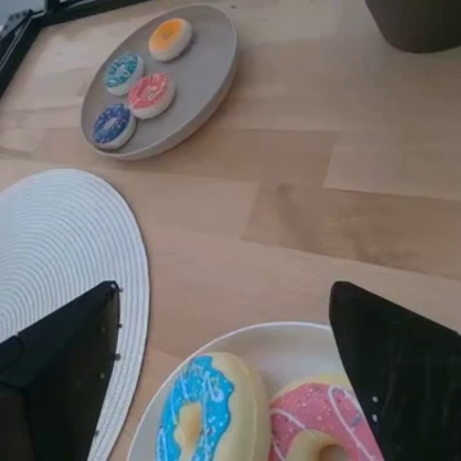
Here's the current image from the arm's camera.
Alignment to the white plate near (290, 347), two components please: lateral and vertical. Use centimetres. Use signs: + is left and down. [-4.2, 9.0]
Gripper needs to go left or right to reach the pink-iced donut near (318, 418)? right
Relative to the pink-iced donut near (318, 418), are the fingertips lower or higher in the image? higher
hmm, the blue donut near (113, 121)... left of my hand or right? left
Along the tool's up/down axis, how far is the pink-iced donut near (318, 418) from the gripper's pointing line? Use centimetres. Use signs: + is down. 9.8
